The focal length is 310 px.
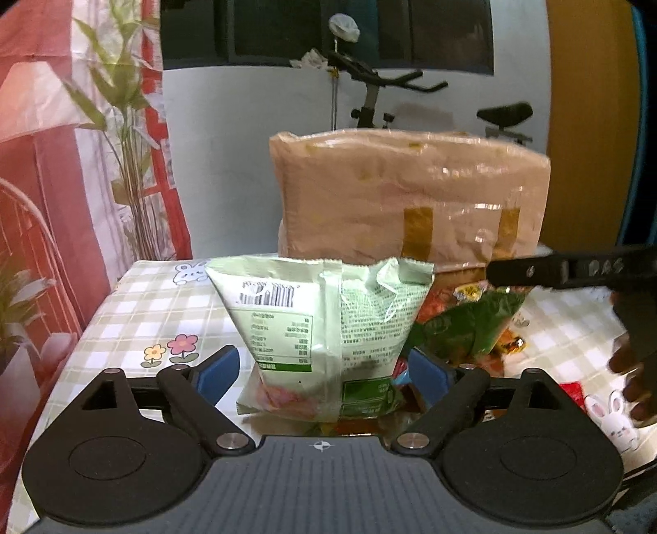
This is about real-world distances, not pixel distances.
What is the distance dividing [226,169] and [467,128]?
1.14 m

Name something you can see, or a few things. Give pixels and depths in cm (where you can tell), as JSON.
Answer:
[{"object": "table", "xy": [136, 311], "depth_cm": 40.9}, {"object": "pale snack pouch", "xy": [328, 328], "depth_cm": 14.4}, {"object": "printed curtain", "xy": [32, 164]}]

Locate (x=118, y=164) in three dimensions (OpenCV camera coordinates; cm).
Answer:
(-42.5, -23.6, 50.4)

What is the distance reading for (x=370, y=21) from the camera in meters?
1.39

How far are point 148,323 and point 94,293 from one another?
0.18m

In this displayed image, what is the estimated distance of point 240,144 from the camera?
1235 millimetres

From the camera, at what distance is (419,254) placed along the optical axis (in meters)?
0.28

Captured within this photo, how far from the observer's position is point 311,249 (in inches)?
10.81

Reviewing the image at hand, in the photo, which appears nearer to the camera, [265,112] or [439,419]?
[439,419]

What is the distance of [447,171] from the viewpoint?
245 millimetres

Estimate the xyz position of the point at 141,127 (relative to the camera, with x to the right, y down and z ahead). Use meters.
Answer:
(-0.428, -0.354, 0.571)

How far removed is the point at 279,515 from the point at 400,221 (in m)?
0.26

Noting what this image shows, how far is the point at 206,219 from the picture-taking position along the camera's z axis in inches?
48.15

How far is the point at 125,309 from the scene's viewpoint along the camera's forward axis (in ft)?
1.36

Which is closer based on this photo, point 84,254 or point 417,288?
point 417,288

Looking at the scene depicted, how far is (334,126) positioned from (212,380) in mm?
1825

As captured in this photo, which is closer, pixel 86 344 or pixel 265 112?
pixel 86 344

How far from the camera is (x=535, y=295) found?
0.41 m
